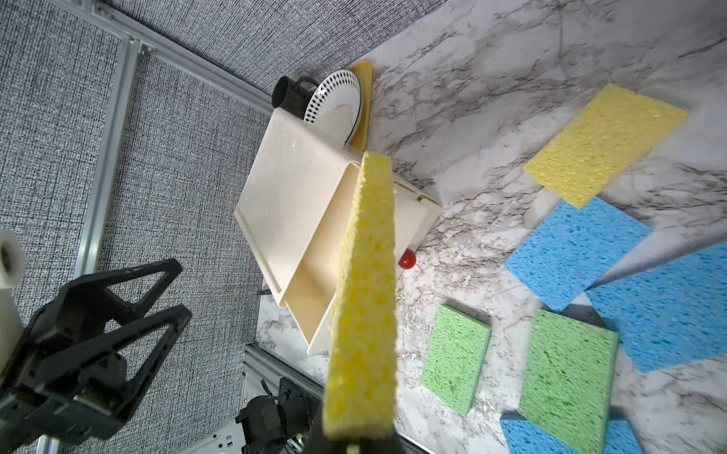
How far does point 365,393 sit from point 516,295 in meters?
0.342

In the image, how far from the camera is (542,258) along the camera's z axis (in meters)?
0.314

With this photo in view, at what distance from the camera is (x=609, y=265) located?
0.899ft

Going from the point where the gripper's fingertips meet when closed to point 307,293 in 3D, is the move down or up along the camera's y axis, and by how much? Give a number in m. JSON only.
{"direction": "down", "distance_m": 0.042}

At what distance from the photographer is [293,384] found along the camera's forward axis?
23.34 inches

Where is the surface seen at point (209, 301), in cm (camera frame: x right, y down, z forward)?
(-41.3, 21.7, 72.8)

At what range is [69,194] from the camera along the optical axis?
1.762ft

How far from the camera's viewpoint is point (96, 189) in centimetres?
55.5

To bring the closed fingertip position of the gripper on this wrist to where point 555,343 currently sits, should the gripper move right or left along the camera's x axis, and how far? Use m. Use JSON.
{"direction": "right", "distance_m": 0.226}

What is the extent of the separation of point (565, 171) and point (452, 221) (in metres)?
0.151

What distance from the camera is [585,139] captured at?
29.8cm

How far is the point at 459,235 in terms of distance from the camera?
39.5 centimetres

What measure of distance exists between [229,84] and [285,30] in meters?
0.282

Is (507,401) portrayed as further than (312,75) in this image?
No

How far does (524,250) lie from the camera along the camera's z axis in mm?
326

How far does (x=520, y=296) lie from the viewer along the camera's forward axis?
13.09 inches

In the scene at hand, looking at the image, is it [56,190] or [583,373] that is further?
[56,190]

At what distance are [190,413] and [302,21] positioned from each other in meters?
0.954

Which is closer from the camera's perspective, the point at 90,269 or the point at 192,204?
the point at 90,269

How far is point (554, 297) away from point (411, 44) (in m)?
0.492

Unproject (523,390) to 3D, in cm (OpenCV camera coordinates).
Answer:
(19.8, 18.5, 29.6)

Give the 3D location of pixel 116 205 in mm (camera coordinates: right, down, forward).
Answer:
(-556, -31, 594)

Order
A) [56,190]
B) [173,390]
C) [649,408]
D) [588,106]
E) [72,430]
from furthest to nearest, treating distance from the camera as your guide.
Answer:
[173,390]
[56,190]
[588,106]
[649,408]
[72,430]

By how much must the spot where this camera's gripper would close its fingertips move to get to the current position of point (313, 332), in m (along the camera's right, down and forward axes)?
(-0.048, 0.073, 0.205)

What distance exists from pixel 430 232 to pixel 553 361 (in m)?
0.215

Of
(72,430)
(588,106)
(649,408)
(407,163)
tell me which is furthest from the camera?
(407,163)

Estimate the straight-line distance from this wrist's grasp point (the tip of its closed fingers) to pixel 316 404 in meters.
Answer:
0.547
